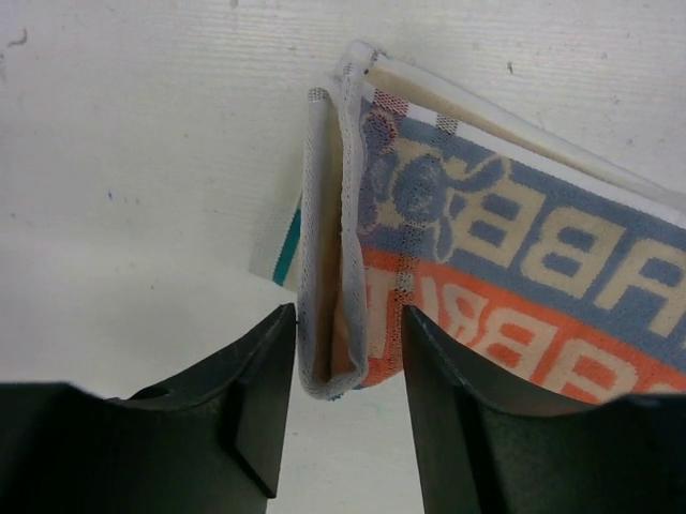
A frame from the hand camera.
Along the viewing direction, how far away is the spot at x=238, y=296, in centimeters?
About 26.7 cm from the camera.
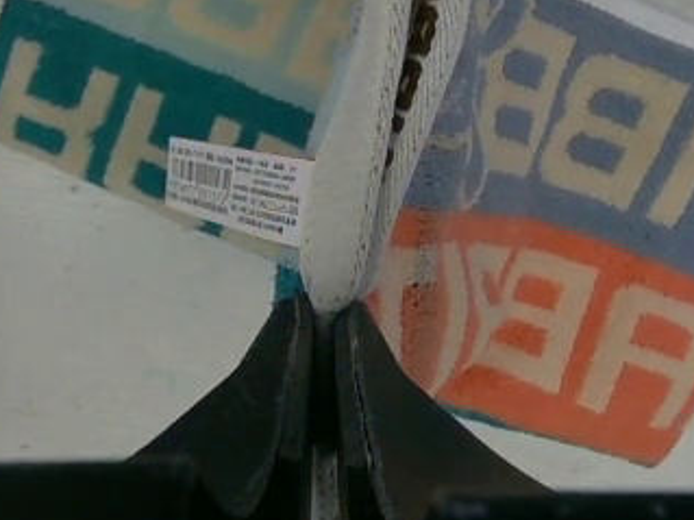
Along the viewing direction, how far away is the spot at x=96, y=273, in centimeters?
About 31.0 cm from the camera.
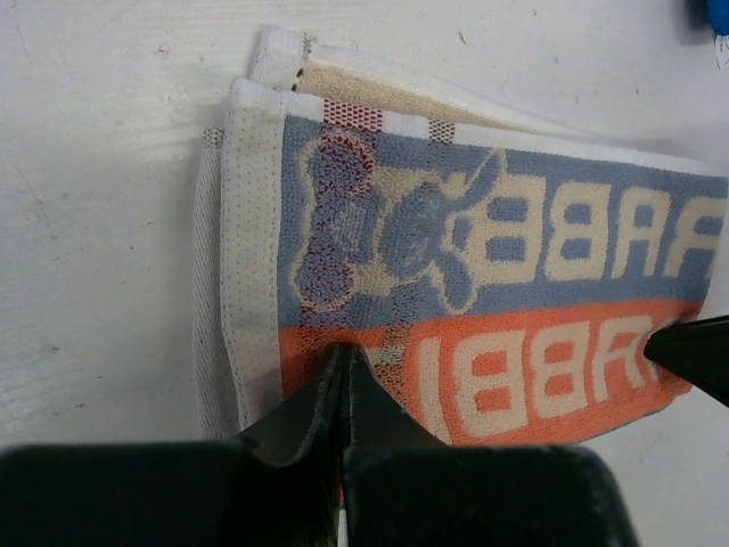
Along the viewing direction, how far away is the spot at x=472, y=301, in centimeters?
About 16.2 cm from the camera.
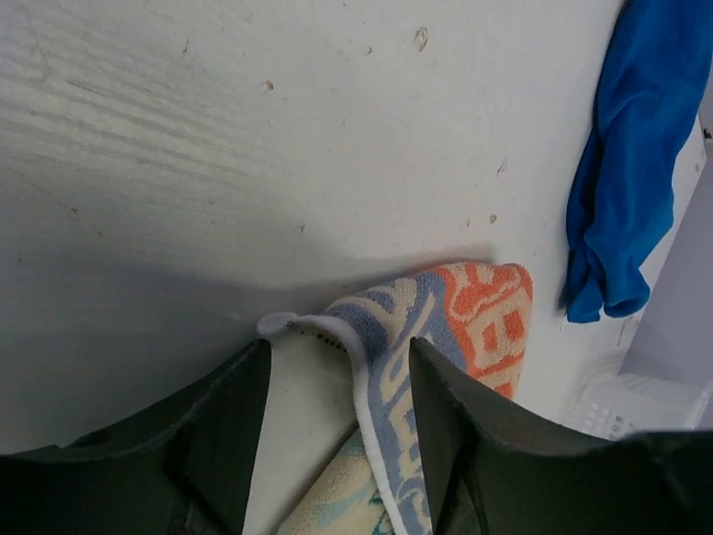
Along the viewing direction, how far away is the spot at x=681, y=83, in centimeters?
About 29.0 cm from the camera.
